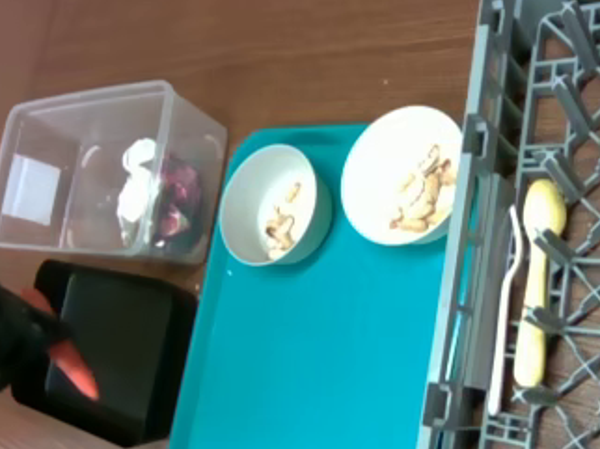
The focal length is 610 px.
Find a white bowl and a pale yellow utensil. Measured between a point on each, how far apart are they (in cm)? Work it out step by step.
White bowl: at (412, 127), depth ≈ 52.6 cm
Pale yellow utensil: at (546, 211), depth ≈ 44.5 cm
Gap across the image ≈ 12.7 cm
Depth gap = 52.6 - 44.5 = 8.1 cm
Total distance = √(gap across the image² + depth gap²) = √(12.7² + 8.1²) = 15.1 cm
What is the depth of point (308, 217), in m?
0.591
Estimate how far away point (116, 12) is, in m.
0.864
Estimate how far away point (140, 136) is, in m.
0.755
